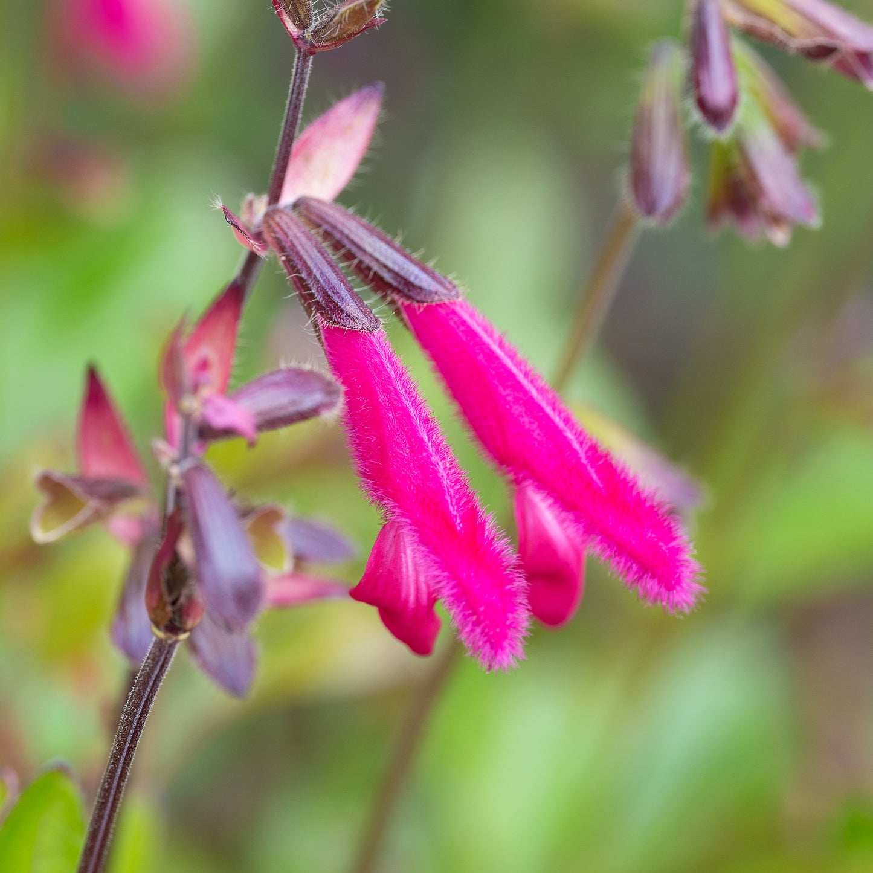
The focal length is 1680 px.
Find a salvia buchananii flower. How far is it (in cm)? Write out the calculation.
Pixel: (407, 474)
Endpoints: (281, 209), (490, 666)
Size in pixels = sqrt((490 - 281)**2 + (666 - 209)**2) = 503 px
True size ~ 4.5 cm
Distance = focal length * true size / size in pixels = 1680 * 4.5 / 503 = 15.0 cm
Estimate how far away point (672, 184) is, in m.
0.192
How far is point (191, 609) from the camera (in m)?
0.142
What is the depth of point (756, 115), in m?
0.200
